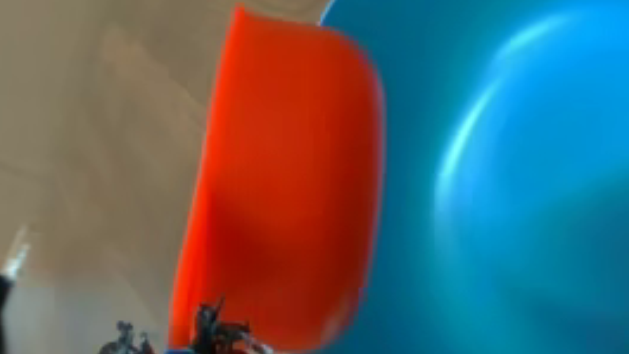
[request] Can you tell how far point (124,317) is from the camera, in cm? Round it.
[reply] Roughly 64 cm
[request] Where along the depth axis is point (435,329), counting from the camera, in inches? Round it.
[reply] Roughly 11 in
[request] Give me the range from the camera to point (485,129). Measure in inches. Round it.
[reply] Roughly 11 in
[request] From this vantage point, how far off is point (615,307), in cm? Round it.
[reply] Roughly 24 cm
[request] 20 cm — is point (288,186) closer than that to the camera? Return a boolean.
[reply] True
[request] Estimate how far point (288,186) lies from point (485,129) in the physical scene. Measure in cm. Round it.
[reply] Roughly 17 cm
